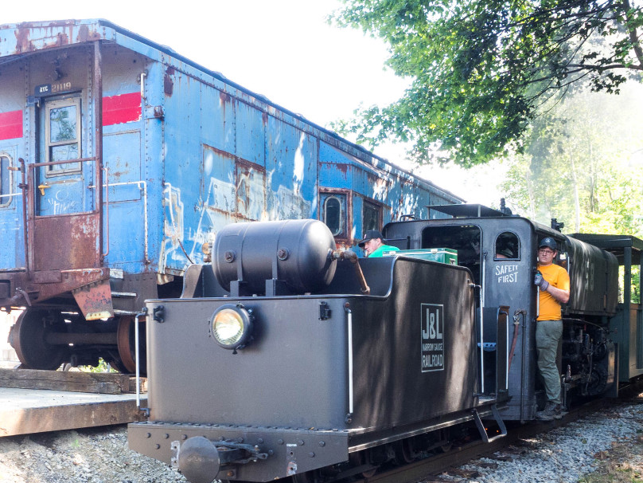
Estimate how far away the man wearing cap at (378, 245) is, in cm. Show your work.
Endpoints: (369, 230), (395, 252)
Actual span ≈ 29.4 cm
Span in the image = √((395 - 369)² + (252 - 230)²) = 34 px
Focal length ≈ 690 px
Distance = focal length × actual span / span in the image = 690 × 29.4 / 34 = 596.6 cm
